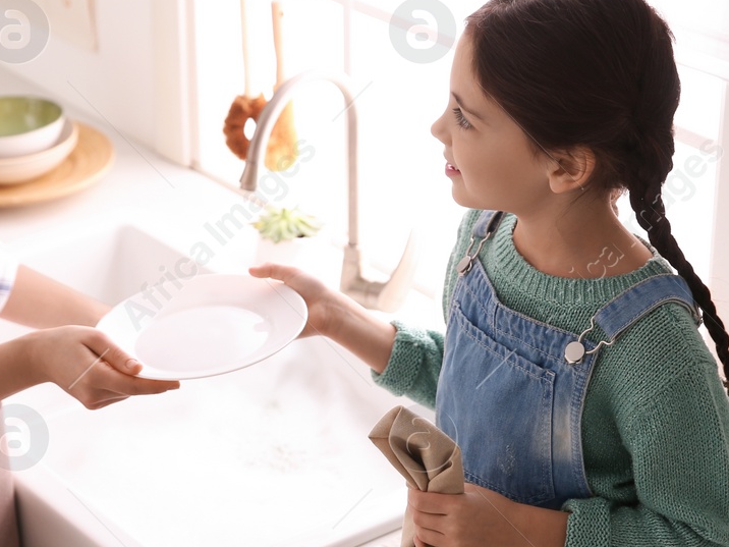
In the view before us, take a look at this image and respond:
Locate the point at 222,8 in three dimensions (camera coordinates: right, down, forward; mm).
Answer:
(-207, -386, 2208)

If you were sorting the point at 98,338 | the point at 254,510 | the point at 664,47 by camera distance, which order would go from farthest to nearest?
1. the point at 254,510
2. the point at 98,338
3. the point at 664,47

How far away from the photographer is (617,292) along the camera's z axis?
1.17m

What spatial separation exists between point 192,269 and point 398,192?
0.99 ft

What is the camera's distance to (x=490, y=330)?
124 centimetres

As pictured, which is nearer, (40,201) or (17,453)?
(17,453)

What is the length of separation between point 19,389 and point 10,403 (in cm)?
41

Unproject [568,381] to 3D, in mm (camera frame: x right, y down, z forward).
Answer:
(153, 81, 1175)

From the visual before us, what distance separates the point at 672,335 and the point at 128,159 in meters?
1.34

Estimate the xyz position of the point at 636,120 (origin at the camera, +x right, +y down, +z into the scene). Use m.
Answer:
(0.20, -0.11, 1.14)

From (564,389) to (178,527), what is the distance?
0.62 metres

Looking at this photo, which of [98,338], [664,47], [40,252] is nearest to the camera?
[664,47]

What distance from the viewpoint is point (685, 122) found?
1.65m

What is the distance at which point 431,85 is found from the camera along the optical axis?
1.96 meters

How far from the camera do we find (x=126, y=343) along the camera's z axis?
147 centimetres

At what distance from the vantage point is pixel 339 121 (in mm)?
2086

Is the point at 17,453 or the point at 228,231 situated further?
the point at 228,231

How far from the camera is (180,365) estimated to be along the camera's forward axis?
1405mm

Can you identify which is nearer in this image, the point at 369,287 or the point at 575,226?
the point at 575,226

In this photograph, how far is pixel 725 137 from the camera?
1545mm

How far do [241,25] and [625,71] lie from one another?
1103 millimetres

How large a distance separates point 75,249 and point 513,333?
3.24ft

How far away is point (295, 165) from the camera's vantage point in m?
2.08
